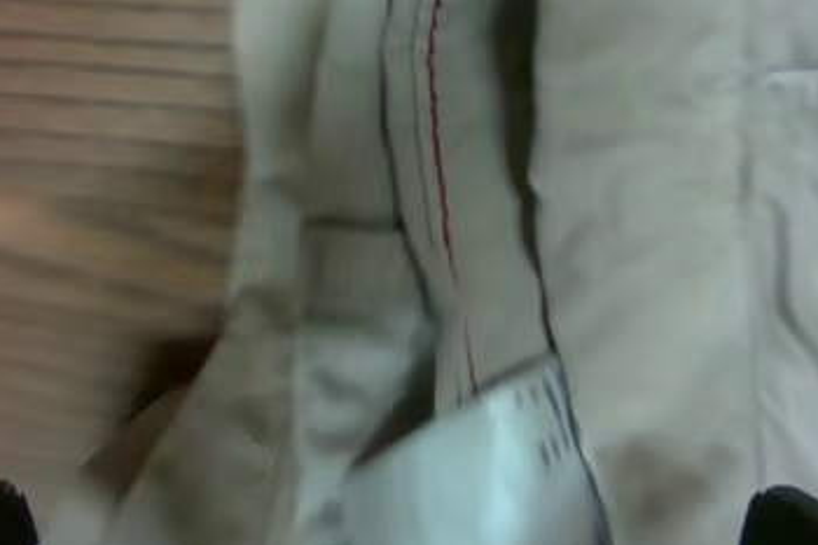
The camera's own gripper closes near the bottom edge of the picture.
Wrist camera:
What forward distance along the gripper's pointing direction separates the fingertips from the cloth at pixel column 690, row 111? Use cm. 8.9 centimeters
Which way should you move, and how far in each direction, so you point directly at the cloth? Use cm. 6.5 centimeters to the right, then 3.0 centimeters up
